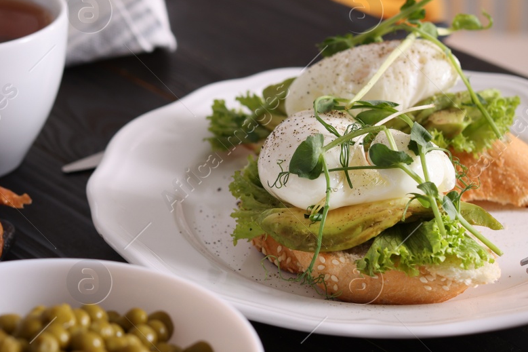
How far is the microgreens sprig at 376,159 located from the second poached egg at 333,157? (Unit: cm)
2.2 cm
What's the physical length of the second poached egg at 333,157?
A) 15.9 cm
B) 30.3 cm
C) 8.3 cm
C
How big is the bread bun at 375,285 along its longest side?
A) 17.3 cm
B) 10.2 cm
C) 29.2 cm
D) 49.5 cm
B
